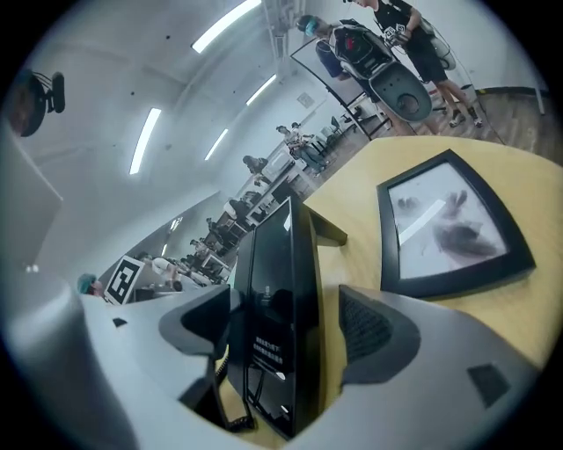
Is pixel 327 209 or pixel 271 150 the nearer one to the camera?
pixel 327 209

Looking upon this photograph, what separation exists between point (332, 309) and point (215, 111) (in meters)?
4.612

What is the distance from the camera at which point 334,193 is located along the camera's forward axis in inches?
11.50

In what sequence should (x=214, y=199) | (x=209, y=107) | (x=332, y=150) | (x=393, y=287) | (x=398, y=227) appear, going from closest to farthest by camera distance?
(x=393, y=287), (x=398, y=227), (x=209, y=107), (x=332, y=150), (x=214, y=199)

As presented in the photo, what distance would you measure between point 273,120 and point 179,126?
3.117 meters

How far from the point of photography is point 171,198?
11.826ft

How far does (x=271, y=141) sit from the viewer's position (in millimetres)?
4418

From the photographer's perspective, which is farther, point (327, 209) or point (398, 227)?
point (327, 209)

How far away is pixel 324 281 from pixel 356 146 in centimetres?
325.0

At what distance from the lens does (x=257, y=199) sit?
229.2 centimetres

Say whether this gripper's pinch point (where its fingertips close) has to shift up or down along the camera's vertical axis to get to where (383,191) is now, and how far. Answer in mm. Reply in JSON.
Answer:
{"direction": "up", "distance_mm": 94}

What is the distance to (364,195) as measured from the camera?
0.197 m

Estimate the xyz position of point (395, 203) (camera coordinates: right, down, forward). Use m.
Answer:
(0.126, -0.021, 0.119)

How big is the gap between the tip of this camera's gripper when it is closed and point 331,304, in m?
0.071

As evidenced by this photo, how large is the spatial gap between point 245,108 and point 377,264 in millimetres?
5677

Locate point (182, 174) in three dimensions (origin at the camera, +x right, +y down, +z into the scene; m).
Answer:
(-3.304, -1.624, 3.708)

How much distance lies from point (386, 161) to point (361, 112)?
4627 mm

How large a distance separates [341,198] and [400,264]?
0.193 meters

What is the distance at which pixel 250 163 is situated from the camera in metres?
2.318

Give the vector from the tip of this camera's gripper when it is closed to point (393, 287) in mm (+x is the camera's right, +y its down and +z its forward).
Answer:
(90, -5, -32)

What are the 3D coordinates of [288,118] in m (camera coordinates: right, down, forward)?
(0.280, -3.775, 4.053)

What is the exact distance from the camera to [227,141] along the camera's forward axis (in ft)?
14.076

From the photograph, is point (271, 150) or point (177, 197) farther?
point (271, 150)

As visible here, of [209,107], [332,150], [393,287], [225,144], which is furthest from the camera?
[225,144]

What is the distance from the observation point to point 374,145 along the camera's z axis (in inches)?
10.74

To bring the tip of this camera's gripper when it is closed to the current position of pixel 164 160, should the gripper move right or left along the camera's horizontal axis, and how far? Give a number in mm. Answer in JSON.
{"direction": "left", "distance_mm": 3020}

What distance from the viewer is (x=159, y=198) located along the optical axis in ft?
10.553
